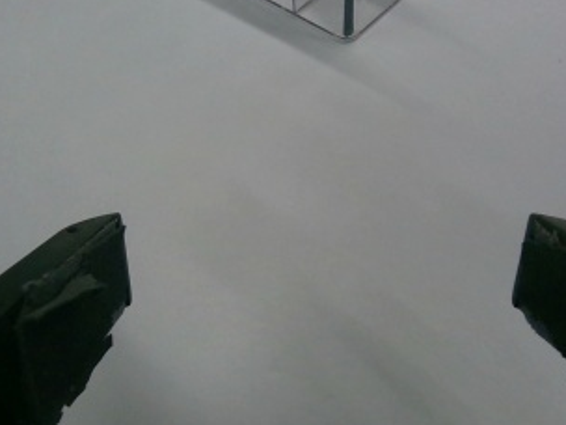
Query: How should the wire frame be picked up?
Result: Grip one of its thin wires or posts gently so it doesn't bend or tip.
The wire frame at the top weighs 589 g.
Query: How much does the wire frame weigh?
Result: 589 g
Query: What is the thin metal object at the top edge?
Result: It looks like part of a wire rack or frame.
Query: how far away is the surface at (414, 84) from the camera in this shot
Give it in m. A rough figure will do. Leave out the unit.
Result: 0.22
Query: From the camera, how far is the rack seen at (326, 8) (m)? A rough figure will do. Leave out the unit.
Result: 0.25
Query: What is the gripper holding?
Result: The gripper is open and isn't holding anything.
